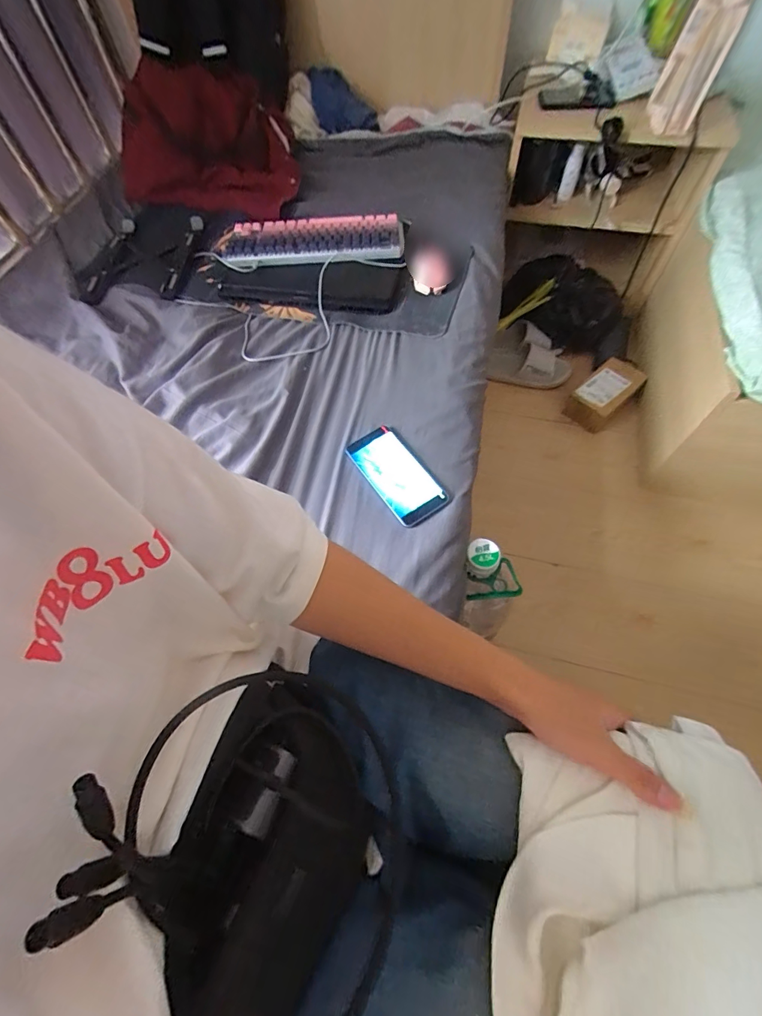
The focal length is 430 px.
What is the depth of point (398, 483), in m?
0.631
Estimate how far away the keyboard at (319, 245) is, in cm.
88.5
